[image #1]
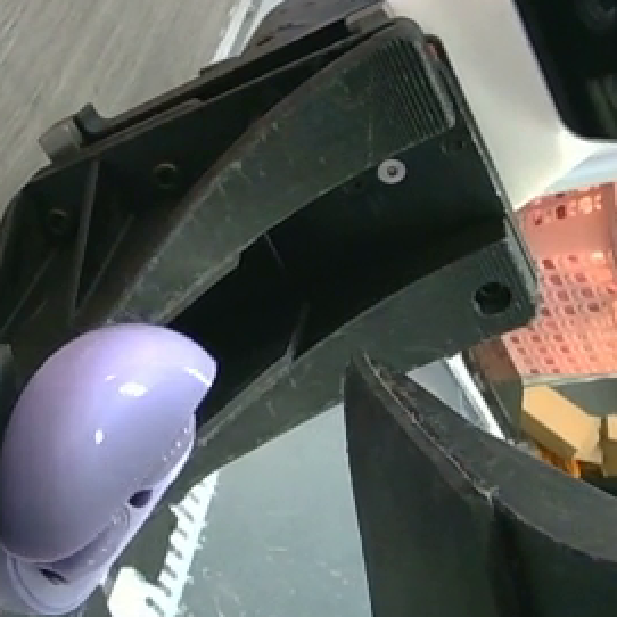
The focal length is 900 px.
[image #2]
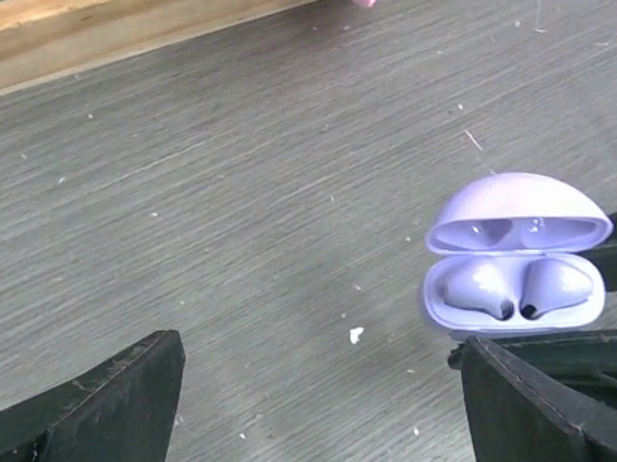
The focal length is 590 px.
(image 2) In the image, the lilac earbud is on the right.
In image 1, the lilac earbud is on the left.
